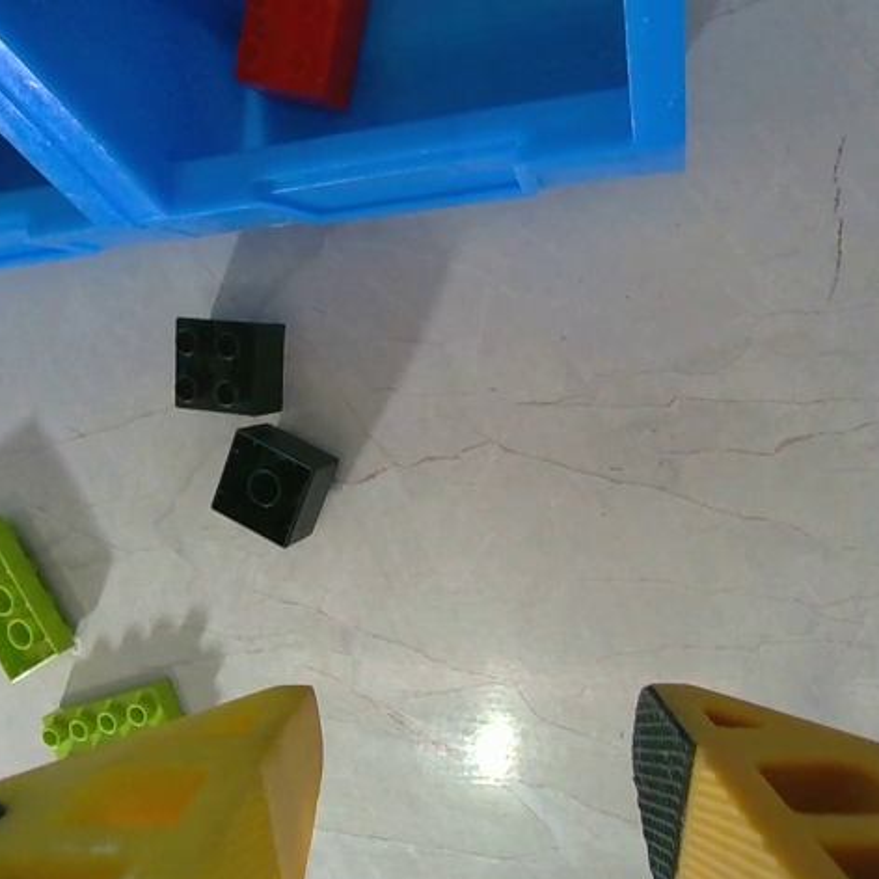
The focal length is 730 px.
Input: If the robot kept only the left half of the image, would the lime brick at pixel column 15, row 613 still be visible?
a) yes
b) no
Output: a)
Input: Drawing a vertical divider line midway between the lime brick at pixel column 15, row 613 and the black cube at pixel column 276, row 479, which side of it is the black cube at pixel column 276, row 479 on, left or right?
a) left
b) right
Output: b)
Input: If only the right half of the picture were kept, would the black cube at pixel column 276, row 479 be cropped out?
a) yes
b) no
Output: a)
